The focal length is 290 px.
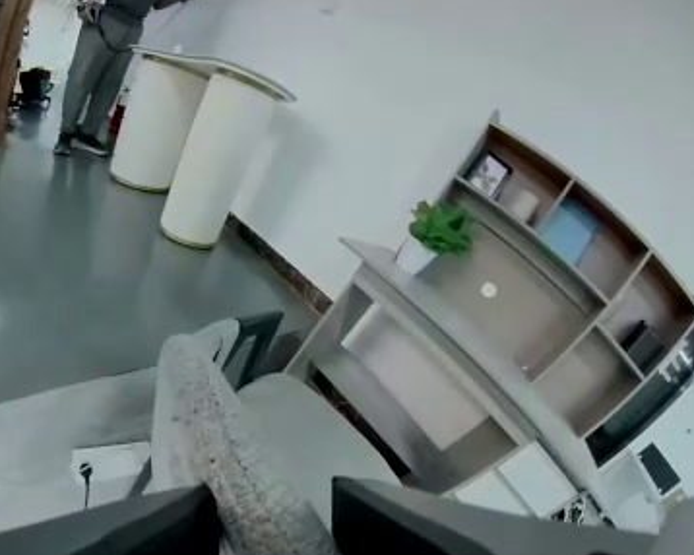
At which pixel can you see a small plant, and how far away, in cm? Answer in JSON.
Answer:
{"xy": [441, 229], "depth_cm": 91.5}

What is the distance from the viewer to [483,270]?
1.057 meters

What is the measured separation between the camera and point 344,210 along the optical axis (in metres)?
1.316

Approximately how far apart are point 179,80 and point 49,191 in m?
0.849

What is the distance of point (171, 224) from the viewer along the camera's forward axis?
1146mm

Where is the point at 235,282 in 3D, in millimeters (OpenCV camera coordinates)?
(-463, 11, 1171)

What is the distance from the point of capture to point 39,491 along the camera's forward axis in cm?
30.9

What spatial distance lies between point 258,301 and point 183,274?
322 mm

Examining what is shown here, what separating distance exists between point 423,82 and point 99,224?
4.745ft

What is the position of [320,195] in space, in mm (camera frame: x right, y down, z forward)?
(-112, -383, 1368)

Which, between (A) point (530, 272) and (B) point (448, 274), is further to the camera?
(B) point (448, 274)

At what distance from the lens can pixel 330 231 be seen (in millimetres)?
1349

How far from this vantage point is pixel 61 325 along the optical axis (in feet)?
1.689

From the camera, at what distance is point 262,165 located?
152.5 centimetres

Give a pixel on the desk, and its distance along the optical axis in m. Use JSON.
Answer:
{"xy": [415, 336], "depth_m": 0.746}

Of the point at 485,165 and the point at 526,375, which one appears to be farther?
the point at 485,165

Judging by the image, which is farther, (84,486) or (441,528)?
(84,486)

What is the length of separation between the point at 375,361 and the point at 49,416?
1.145 meters

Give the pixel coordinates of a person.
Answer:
[119, 12]

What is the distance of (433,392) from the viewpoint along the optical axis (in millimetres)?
1105
